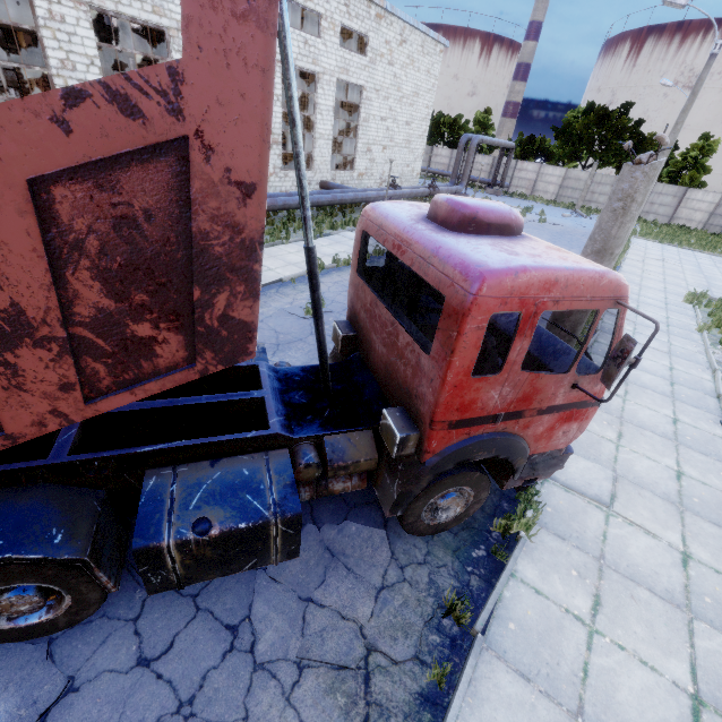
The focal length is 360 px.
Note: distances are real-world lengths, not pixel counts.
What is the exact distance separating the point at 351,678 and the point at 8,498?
3.56 meters

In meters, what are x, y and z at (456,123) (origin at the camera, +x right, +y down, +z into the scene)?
(13.07, -32.45, 49.56)

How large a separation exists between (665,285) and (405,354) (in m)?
20.4

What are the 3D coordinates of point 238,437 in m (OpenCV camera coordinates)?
(-1.27, 0.79, 3.75)

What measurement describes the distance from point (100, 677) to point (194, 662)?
31.8 inches

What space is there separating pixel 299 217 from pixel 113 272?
18.9 meters

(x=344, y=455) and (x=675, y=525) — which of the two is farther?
(x=675, y=525)

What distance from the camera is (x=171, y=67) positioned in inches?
58.0

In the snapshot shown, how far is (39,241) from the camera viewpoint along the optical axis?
1648 mm

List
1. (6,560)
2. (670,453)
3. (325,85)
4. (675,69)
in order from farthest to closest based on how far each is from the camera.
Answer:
(675,69) → (325,85) → (670,453) → (6,560)

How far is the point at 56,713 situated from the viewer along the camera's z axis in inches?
123

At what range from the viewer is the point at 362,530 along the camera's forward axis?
190 inches

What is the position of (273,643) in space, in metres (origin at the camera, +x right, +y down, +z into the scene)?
(-0.90, 2.89, 3.71)

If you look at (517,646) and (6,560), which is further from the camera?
(517,646)

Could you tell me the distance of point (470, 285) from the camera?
9.39 feet

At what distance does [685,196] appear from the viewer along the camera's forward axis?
121 feet

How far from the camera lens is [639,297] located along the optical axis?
1560cm

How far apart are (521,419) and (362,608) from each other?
2759 millimetres

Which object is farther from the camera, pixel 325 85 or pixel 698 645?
pixel 325 85

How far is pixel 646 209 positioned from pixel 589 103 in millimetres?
13723

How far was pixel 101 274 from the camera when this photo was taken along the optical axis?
183cm

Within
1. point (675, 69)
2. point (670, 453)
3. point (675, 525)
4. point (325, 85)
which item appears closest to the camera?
point (675, 525)

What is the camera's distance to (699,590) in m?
4.80
